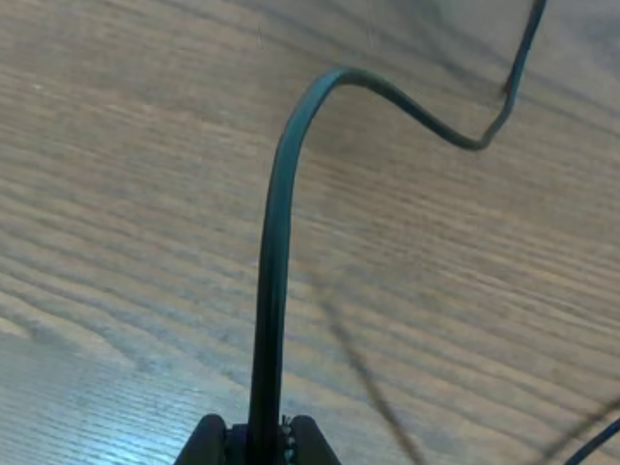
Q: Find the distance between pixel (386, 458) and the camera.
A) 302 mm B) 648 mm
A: A
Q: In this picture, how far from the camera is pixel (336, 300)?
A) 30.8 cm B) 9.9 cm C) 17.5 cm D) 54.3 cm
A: A
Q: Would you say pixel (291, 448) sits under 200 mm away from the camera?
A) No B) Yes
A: B
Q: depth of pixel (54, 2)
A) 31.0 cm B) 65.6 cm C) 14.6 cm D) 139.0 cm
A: A
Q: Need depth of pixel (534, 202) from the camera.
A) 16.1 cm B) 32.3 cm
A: B
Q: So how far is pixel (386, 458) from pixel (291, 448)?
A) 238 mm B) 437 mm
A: A
